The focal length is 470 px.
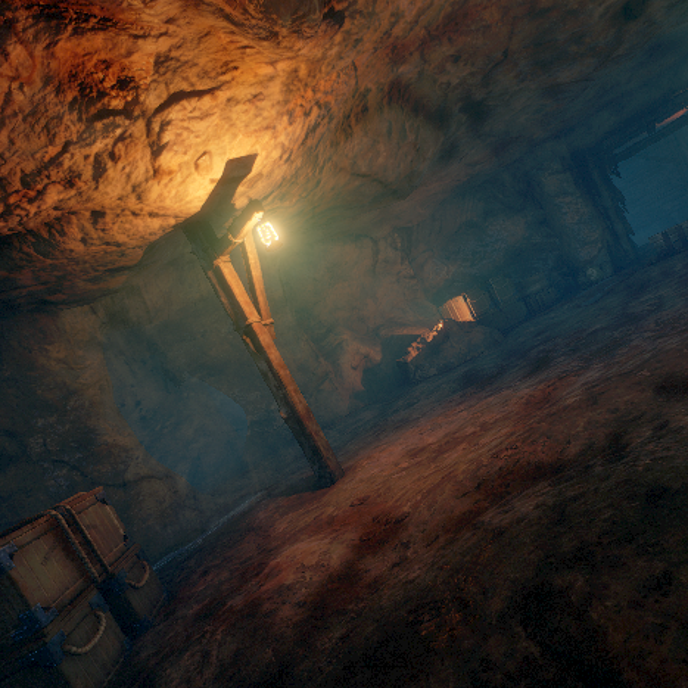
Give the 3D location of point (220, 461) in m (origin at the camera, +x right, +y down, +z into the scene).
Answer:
(-5.16, 5.15, 20.29)

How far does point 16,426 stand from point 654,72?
57.7 ft

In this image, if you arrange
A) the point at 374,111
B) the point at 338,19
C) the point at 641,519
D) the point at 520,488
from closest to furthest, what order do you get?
the point at 641,519 < the point at 520,488 < the point at 338,19 < the point at 374,111

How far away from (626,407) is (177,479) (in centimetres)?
887

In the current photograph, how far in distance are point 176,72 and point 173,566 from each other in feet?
22.3

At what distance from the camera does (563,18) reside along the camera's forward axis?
7.71 meters

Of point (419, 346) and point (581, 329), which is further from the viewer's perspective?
point (419, 346)

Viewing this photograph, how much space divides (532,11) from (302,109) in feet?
12.6

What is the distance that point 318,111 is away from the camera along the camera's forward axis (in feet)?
24.5

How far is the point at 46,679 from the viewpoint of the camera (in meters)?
4.03

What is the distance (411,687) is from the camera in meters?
2.31

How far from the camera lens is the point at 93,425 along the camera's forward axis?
929cm

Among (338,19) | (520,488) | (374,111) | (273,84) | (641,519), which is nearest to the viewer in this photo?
(641,519)

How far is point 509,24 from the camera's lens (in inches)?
300

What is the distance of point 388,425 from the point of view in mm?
10055

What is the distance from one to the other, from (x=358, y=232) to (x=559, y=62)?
27.2ft

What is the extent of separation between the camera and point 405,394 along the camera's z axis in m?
13.4

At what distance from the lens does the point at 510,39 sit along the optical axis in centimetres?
790

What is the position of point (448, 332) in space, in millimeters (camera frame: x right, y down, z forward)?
(3451, -299, 15111)

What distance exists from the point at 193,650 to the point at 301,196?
24.9 ft

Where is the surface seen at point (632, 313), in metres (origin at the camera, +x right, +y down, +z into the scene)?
(5.61, -0.57, 8.70)

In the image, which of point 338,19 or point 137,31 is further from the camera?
point 338,19

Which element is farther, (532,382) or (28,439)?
(28,439)
